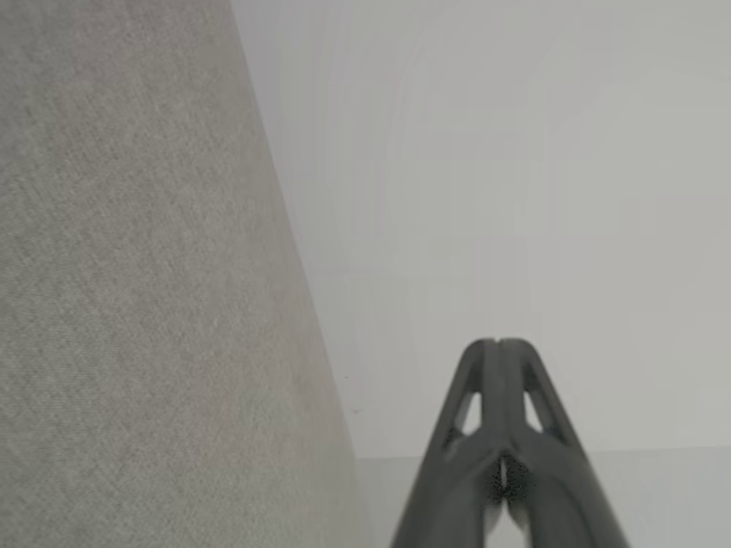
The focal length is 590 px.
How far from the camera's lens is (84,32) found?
0.223m

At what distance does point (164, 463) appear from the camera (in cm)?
25.7

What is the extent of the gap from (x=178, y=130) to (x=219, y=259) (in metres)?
0.064

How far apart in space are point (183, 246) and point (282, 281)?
0.346 ft

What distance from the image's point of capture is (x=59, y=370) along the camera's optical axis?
21.0 centimetres

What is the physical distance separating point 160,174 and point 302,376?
7.07 inches

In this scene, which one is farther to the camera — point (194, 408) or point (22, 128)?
point (194, 408)

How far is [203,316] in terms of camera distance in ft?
0.944

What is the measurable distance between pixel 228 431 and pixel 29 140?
0.527 ft

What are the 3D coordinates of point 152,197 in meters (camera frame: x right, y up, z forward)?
(-0.084, 0.031, 0.256)

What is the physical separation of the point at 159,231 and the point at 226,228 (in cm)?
5.6

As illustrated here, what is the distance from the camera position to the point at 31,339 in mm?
200

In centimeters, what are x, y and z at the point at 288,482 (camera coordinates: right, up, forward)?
(-4.5, -12.4, 36.6)

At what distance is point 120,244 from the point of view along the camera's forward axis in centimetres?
23.8

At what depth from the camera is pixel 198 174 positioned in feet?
0.948

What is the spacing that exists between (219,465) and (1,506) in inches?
4.44

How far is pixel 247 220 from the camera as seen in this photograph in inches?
13.18

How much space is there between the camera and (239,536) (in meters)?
0.310

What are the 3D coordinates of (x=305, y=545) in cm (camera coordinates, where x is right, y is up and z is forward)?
(-3.8, -17.3, 39.2)

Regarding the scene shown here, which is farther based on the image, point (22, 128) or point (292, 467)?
point (292, 467)
